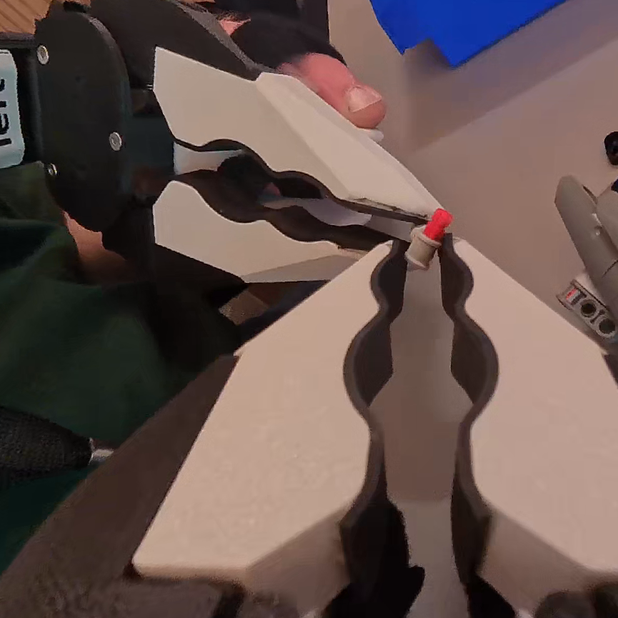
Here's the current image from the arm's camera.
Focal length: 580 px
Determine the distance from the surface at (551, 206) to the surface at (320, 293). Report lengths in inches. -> 6.0 in
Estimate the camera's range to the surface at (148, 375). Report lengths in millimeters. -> 226 mm
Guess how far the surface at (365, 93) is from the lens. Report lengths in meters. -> 0.203 m
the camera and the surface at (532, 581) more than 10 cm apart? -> No
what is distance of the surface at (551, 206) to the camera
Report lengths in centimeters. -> 22.1 cm
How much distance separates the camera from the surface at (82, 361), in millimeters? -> 225 mm
